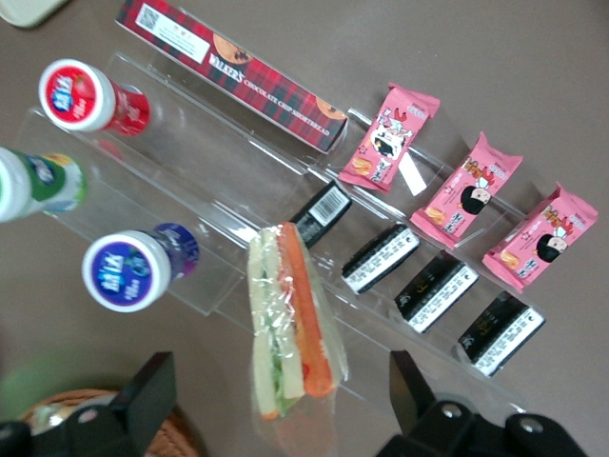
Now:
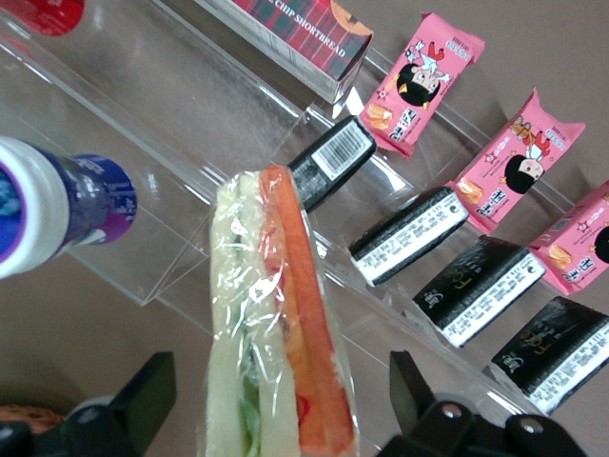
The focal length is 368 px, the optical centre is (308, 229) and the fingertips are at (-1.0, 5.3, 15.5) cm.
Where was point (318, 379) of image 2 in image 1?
[313, 354]
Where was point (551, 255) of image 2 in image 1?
[503, 259]
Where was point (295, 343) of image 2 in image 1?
[300, 335]
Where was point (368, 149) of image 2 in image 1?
[347, 204]
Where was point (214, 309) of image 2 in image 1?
[253, 318]
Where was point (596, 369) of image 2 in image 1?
[521, 343]
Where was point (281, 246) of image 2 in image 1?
[290, 278]
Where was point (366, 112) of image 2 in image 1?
[352, 164]
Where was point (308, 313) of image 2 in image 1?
[307, 318]
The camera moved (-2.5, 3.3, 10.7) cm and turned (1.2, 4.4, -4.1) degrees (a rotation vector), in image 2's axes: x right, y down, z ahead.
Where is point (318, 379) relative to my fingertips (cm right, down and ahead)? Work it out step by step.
Match in image 1: (313, 354)
Lens distortion: small
Without the rotation = (313, 354) rotated by (-1.2, -4.4, 4.1) degrees = (275, 362)
Parallax in x = 275 - 318 = -43 px
Pixels from centre = 275 - 308 = -33 px
Depth = (focal length * move right - pixels from centre * move ahead) / parallax = (368 * (-2.5) - (-33) * 10.7) / (-43) = (-920 - (-353.1)) / (-43) = -566.9 / (-43) = 13.2 cm
Right of the camera = (x - centre x) * depth / focal length = (318 - 308) * 13.2 / 368 = 0.4 cm
Down from the camera = (y - centre y) * depth / focal length = (379 - 229) * 13.2 / 368 = 5.4 cm
Offset = (right, down, depth) - fingertips = (0.4, 5.4, 13.2) - (-1.0, 5.3, 15.5) = (1.4, 0.1, -2.3) cm
Would the fingertips close on that exact spot? yes
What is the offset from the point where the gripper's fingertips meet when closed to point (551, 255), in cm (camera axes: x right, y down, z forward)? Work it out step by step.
Match in image 1: (503, 259)
Lens distortion: small
Without the rotation = (503, 259) rotated by (-1.2, -4.4, 4.1) degrees = (466, 278)
Parallax in x = 466 - 551 = -85 px
Pixels from centre = 466 - 308 = 158 px
Depth = (focal length * move right - pixels from centre * move ahead) / parallax = (368 * (-2.5) - 158 * 10.7) / (-85) = (-920 - 1690.6) / (-85) = -2610.6 / (-85) = 30.7 cm
Right of the camera: about 20.5 cm
Down from the camera: about 2.2 cm
Offset = (right, down, depth) - fingertips = (20.5, 2.2, 30.7) - (-1.0, 5.3, 15.5) = (21.5, -3.1, 15.2) cm
Would the fingertips close on that exact spot? no
